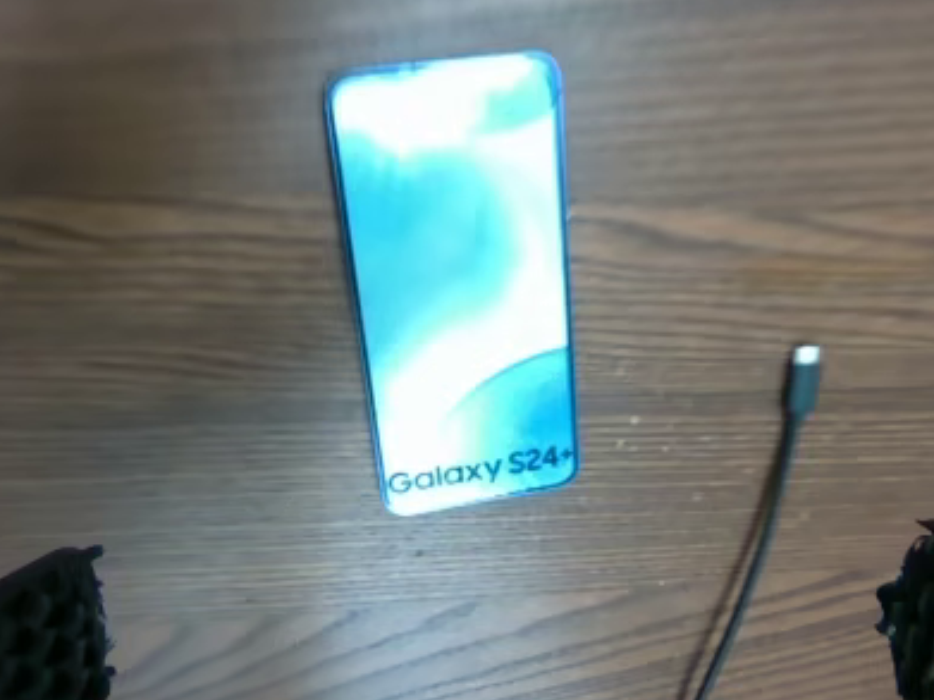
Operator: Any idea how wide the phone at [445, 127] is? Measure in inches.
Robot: 3.0 inches
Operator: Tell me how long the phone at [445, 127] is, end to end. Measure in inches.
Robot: 6.3 inches
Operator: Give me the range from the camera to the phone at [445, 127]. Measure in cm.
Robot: 25.4 centimetres
